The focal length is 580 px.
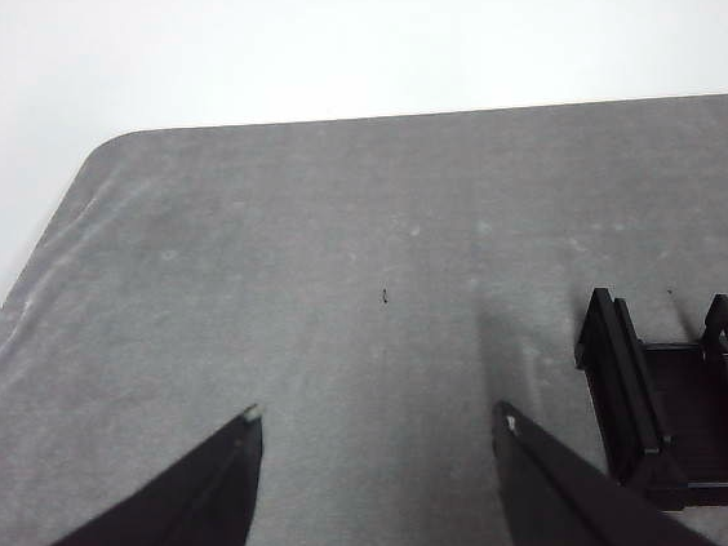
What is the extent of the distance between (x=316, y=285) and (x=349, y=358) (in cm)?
8.6

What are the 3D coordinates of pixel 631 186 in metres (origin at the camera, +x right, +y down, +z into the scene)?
(0.262, -0.085, 0.571)

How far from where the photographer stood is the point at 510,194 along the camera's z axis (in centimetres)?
58.2

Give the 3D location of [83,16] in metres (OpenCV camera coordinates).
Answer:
(-0.297, -0.272, 0.635)

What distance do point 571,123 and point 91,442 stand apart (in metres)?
0.566

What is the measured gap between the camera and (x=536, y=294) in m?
0.489

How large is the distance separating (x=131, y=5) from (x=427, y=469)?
55.1 centimetres

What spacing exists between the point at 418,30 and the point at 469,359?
0.372 meters

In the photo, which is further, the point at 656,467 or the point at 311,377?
the point at 311,377

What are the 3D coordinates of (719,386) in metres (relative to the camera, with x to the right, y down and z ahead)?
(0.244, 0.078, 0.398)

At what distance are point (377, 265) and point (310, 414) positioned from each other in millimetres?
159

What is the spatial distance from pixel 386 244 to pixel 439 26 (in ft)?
0.831

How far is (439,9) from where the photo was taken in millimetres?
613

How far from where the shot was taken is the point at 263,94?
2.273ft

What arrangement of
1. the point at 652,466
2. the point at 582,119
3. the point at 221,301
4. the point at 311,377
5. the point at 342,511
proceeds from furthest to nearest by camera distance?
the point at 582,119, the point at 221,301, the point at 311,377, the point at 342,511, the point at 652,466

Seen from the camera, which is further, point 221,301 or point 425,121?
point 425,121

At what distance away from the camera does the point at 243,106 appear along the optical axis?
0.705 meters

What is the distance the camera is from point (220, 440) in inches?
4.11

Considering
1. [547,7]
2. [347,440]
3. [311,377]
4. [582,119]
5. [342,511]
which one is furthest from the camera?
[582,119]

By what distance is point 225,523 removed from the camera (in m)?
0.100

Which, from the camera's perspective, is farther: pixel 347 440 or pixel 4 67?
pixel 4 67

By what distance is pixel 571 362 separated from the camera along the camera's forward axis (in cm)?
44.0

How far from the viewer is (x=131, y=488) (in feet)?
1.339
